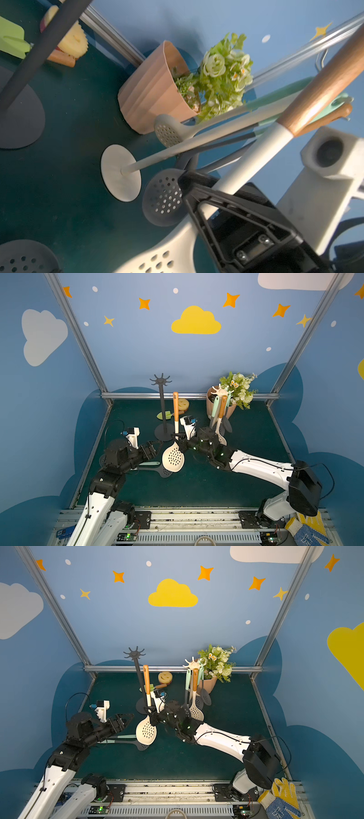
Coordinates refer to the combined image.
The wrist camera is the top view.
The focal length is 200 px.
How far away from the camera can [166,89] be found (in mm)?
479

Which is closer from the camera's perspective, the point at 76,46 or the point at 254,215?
the point at 254,215

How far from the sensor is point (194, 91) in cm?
54.3

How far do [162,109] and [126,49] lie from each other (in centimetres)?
19.7

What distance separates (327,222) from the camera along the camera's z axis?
16.0cm

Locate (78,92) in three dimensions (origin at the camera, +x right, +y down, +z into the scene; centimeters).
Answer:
(-23.7, -9.4, 41.9)

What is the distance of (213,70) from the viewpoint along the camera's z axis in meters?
0.497

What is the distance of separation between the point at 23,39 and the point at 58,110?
0.131 m

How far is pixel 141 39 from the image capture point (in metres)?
0.597

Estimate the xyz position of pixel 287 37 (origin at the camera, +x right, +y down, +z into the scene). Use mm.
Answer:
(325, -293, 754)

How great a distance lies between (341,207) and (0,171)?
1.223 feet

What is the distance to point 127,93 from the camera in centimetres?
52.7

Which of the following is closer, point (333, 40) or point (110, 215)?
point (110, 215)

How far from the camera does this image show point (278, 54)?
0.811m

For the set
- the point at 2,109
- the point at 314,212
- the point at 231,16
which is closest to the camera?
the point at 314,212

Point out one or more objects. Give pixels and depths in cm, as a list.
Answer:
- flower pot (148, 90): 49.4 cm

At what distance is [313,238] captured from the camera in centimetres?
16.1

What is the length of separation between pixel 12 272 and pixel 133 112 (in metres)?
0.409
